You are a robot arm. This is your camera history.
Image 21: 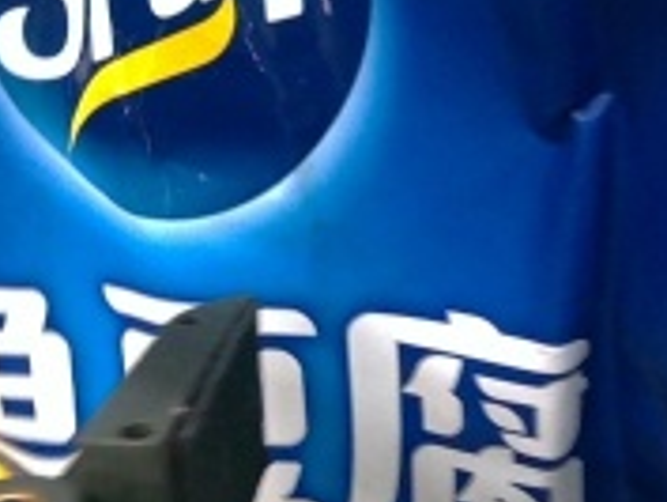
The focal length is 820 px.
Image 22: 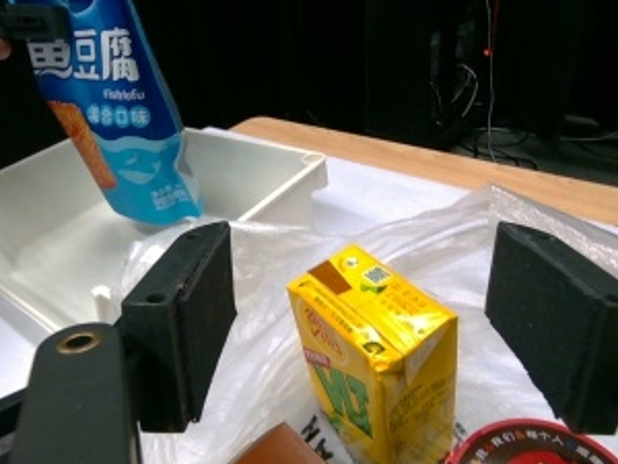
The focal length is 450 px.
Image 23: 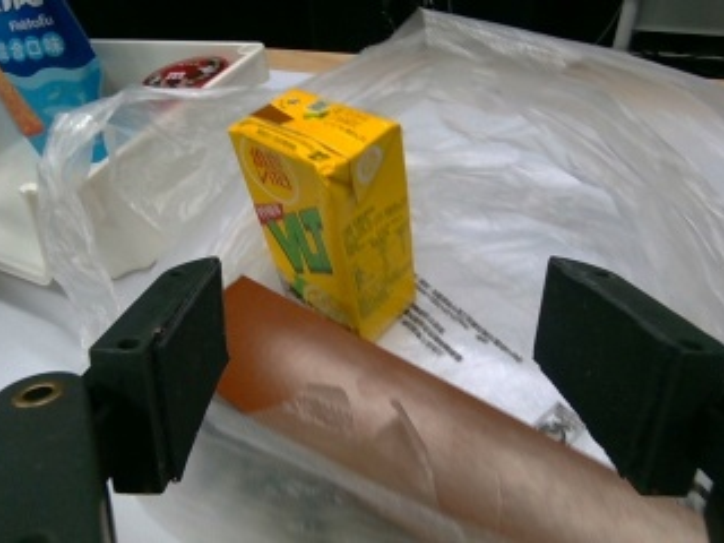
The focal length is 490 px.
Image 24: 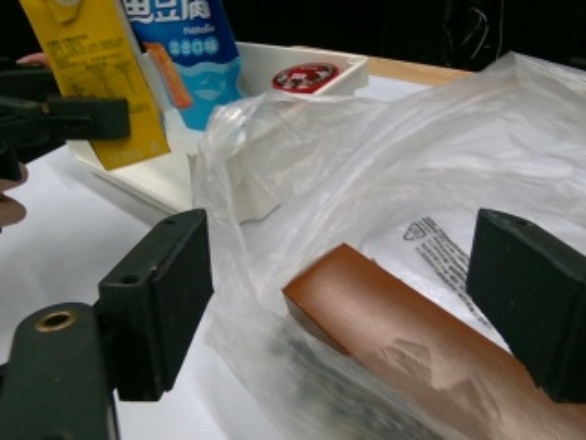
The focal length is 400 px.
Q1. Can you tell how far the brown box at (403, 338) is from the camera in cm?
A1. 17.8 centimeters.

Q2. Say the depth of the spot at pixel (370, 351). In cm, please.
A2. 17.6 centimeters.

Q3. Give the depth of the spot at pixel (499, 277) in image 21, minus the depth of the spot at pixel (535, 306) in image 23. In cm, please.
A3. -14.8 centimeters.

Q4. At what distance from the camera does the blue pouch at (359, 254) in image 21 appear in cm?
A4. 10.9 centimeters.

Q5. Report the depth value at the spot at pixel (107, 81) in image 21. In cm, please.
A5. 11.6 centimeters.

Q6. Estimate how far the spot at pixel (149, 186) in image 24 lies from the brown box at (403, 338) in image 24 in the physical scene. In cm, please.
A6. 32.9 centimeters.

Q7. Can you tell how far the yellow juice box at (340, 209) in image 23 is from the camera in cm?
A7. 18.7 centimeters.

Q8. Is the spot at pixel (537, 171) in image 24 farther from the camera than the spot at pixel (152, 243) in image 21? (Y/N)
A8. Y.

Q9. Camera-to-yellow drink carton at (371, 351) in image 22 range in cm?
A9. 16.1 centimeters.

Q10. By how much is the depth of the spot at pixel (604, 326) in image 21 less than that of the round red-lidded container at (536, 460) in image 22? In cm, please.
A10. 4.7 centimeters.

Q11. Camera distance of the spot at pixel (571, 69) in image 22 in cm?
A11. 135.6 centimeters.

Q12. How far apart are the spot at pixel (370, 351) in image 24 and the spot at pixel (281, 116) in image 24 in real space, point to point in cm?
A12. 16.7 centimeters.

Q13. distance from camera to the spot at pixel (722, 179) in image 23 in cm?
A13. 17.2 centimeters.

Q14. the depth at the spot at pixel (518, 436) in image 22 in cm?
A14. 15.8 centimeters.

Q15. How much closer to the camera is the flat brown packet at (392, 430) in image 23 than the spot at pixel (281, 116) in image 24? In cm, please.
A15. 12.0 centimeters.

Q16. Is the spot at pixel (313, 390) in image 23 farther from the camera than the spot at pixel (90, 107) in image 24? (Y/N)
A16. N.

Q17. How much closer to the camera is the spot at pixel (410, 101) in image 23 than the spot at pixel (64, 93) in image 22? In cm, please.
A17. 11.5 centimeters.

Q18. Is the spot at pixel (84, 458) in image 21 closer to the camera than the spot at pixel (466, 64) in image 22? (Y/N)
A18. Y.

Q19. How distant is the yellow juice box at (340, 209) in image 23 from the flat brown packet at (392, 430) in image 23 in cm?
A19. 8.3 centimeters.

